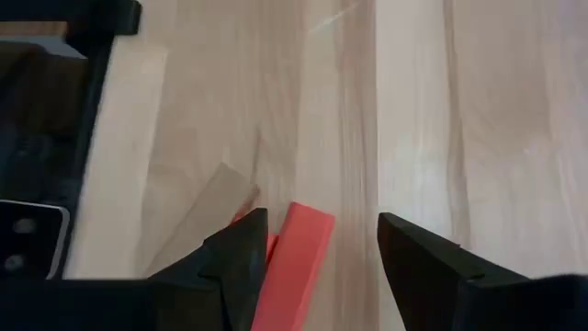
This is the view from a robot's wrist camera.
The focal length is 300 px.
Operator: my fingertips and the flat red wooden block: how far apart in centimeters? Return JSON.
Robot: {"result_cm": 5.4}
